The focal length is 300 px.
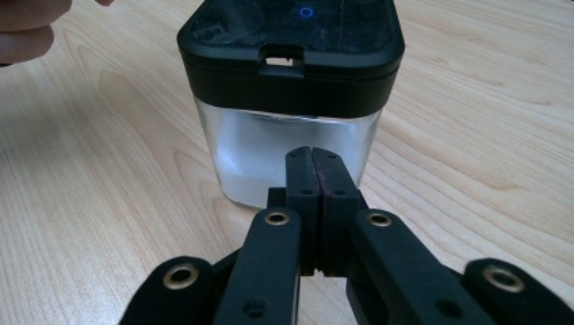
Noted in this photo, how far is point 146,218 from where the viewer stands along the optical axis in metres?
0.149

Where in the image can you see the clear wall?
(271, 149)

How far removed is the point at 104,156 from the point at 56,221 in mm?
45

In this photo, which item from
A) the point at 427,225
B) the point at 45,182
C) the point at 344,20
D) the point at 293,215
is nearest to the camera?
the point at 293,215

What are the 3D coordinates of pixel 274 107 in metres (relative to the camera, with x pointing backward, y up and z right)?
(-0.097, 0.018, -0.004)

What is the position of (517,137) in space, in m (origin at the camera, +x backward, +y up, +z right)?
(-0.186, 0.016, 0.148)

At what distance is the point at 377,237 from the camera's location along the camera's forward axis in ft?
0.215

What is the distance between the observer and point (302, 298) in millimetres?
122

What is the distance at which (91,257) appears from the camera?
135mm

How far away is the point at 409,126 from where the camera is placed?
19.4 cm

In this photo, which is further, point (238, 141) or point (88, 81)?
point (88, 81)

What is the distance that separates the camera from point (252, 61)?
0.087m

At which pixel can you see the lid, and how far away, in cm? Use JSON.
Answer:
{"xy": [291, 41], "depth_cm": 9.0}

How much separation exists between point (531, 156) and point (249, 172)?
0.171 metres

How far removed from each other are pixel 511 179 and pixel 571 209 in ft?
0.094

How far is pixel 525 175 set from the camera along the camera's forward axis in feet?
0.544

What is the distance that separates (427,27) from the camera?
294 millimetres

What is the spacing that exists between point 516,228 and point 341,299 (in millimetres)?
96

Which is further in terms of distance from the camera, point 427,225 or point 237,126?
point 427,225
